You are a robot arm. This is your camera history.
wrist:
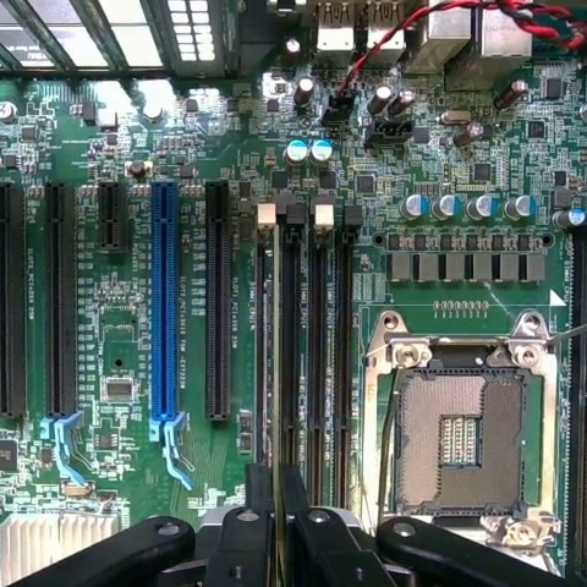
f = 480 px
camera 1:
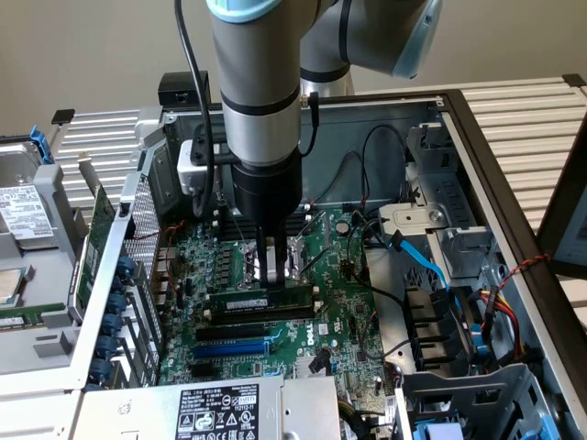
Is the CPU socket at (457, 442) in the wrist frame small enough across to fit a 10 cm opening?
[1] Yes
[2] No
1
